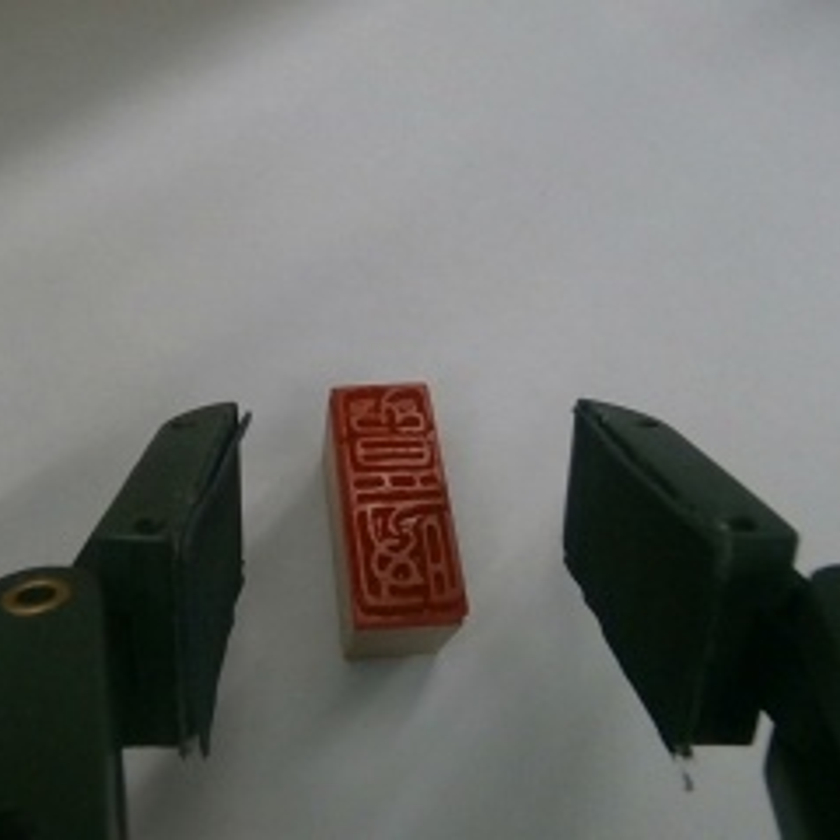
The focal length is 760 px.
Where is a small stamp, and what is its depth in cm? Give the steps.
Pixel: (397, 523)
Opposite edges: (338, 522), (450, 514)
Size in pixels = √((450 - 338)² + (522 - 514)²) = 112 px
Actual size ≈ 1.6 cm
Depth = focal length · actual size / size in pixels = 760 · 1.6 / 112 = 10.9 cm
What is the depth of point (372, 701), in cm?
11.3
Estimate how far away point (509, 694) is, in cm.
11.5
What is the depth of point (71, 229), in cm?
14.8
